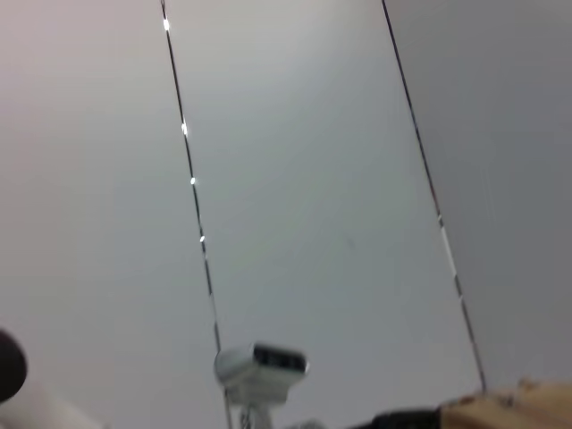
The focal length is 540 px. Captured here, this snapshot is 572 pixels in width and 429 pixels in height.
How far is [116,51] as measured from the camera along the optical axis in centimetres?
97.5

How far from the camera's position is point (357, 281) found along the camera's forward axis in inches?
38.59

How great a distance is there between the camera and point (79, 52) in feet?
3.145

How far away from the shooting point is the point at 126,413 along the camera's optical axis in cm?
83.9

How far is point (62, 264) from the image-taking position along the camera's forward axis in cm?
86.9

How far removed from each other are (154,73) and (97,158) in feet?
0.619

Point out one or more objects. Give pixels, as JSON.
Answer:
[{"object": "stand", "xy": [256, 417]}]

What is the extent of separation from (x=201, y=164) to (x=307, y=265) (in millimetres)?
261

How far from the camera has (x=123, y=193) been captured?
0.916 meters

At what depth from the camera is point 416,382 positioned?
3.154ft

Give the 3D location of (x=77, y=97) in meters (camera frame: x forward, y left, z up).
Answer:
(0.935, 0.368, 0.202)

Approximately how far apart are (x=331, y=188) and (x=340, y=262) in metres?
0.140

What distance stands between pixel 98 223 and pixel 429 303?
601 mm

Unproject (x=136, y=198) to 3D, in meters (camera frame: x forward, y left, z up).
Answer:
(0.920, 0.264, 0.029)

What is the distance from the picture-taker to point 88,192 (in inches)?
35.53
